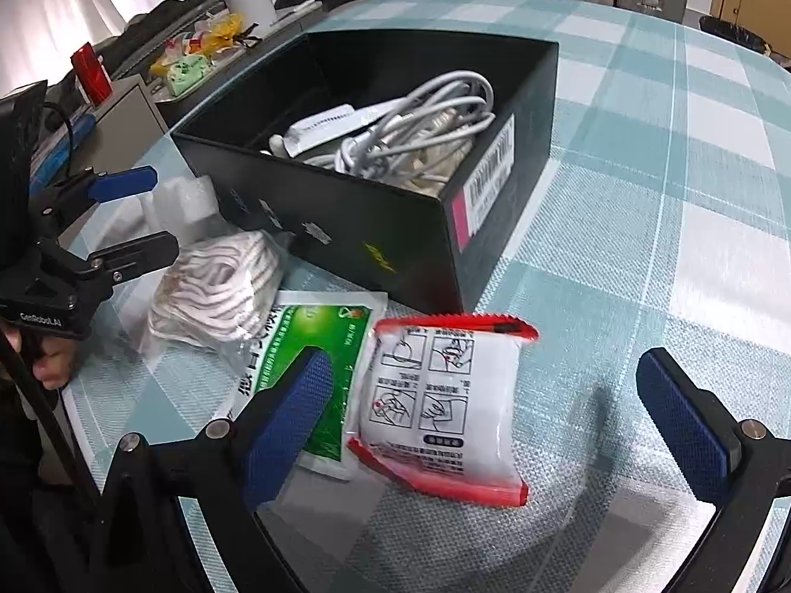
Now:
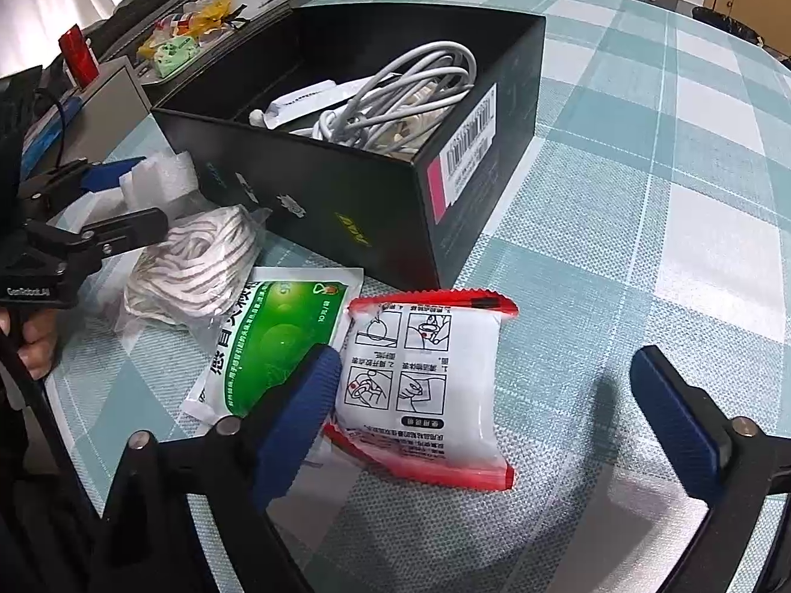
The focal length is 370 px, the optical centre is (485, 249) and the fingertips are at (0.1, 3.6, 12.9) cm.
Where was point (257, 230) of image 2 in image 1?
[280, 253]
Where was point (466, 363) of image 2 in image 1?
[487, 386]
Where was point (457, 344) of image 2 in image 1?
[479, 368]
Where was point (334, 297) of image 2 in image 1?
[360, 321]
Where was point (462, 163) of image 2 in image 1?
[483, 194]
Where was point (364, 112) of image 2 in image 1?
[386, 142]
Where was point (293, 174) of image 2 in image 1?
[318, 203]
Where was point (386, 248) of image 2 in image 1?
[411, 275]
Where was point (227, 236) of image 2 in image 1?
[252, 261]
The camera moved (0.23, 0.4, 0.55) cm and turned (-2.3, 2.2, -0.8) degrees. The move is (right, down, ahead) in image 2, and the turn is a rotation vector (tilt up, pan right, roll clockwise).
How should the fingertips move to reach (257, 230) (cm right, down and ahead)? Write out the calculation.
Same point in image 1: (280, 253)
Lens distortion: too large to triangulate
Depth by eye ≈ 14.2 cm
Right of the camera ≈ -10.2 cm
Down from the camera ≈ -0.8 cm
Offset = (right, down, depth) − fingertips = (-10.2, -0.8, 14.2) − (0.1, 3.6, 12.9) = (-10.3, -4.4, 1.3) cm
Would closing now pinch that exact spot? no
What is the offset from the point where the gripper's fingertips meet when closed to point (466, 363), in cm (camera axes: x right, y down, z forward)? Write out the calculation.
Same point in image 1: (487, 386)
Lens distortion: small
With the camera's turn undone = (487, 386) rotated by (2.3, -2.2, 0.8) degrees = (471, 369)
Shift in y = 369 − 363 = 6 px, too small to triangulate
Depth by eye ≈ 10.7 cm
Right of the camera = (x − centre x) × depth ÷ focal length = (466 − 485) × 10.7 ÷ 370 = -0.5 cm
Down from the camera = (y − centre y) × depth ÷ focal length = (363 − 249) × 10.7 ÷ 370 = 3.3 cm
Offset = (right, down, depth) − fingertips = (-0.5, 3.3, 10.7) − (0.1, 3.6, 12.9) = (-0.6, -0.3, -2.2) cm
Would closing now pinch that exact spot? yes
